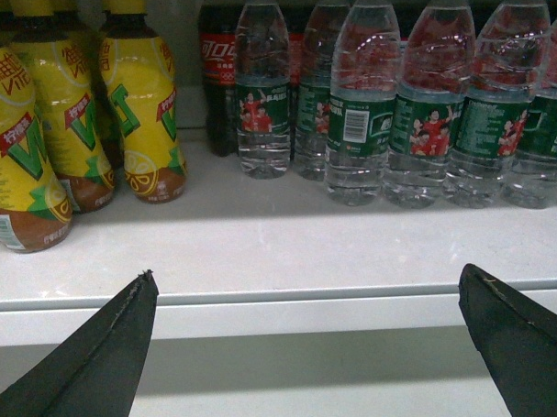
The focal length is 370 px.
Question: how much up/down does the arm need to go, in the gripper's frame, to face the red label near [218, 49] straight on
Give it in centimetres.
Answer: 0.7 up

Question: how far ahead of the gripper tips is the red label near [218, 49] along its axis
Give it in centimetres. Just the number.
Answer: 39.8

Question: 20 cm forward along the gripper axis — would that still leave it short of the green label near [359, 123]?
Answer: Yes.

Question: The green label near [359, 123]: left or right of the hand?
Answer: right

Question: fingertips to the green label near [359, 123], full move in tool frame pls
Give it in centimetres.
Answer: 7.4 right, 4.2 down, 27.2 forward

